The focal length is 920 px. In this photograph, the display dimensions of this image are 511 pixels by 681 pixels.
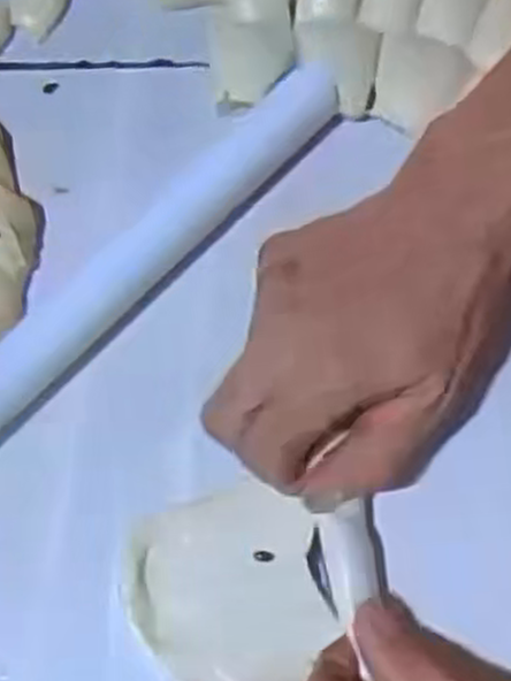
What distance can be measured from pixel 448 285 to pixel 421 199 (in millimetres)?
38

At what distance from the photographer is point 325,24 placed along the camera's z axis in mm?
425

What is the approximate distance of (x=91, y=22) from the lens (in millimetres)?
442

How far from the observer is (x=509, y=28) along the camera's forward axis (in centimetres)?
43.3

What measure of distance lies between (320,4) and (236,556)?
0.248 meters

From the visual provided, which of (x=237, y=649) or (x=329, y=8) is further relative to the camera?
(x=329, y=8)

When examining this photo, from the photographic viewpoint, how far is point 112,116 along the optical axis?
43.0 centimetres

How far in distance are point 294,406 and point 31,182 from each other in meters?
0.176

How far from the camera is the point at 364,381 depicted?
0.307 m

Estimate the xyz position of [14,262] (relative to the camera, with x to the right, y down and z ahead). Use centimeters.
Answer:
(-10.2, -3.2, 38.4)

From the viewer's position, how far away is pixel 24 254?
0.387 meters

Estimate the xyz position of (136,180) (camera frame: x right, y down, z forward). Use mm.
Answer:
(-54, -71, 416)

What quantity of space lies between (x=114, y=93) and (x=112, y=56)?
0.74 inches

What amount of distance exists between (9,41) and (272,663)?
0.308 m

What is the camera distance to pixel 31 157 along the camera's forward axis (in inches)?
16.47

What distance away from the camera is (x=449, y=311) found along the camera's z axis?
12.31 inches

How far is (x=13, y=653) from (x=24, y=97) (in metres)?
0.252

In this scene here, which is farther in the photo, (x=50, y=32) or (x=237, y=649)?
(x=50, y=32)

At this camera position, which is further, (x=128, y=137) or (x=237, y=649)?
(x=128, y=137)

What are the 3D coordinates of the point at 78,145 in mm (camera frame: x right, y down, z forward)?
(-81, -88, 423)

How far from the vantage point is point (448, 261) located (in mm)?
314
